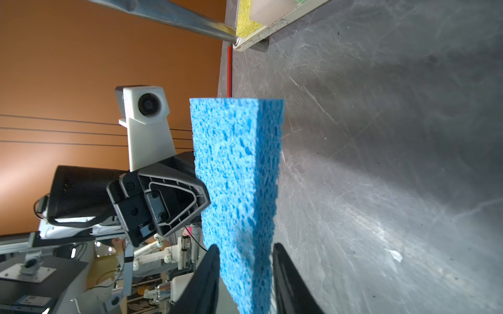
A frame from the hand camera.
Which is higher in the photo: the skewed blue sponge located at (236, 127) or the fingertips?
The skewed blue sponge located at (236, 127).
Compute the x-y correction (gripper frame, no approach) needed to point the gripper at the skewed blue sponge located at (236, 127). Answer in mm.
left 6, then up 56
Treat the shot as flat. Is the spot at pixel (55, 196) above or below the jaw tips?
Above.
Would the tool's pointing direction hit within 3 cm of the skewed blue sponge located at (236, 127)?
No.
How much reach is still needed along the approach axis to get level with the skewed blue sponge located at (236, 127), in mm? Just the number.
33
